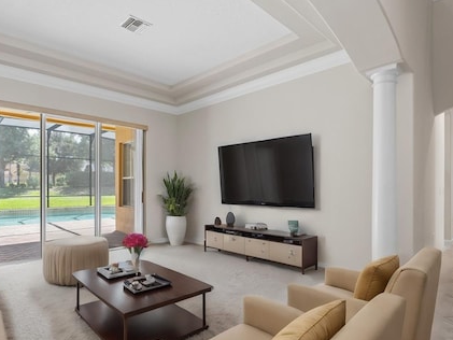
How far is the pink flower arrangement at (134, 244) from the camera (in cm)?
279.7
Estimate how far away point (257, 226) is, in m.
5.10
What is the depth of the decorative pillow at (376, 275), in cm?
176.6
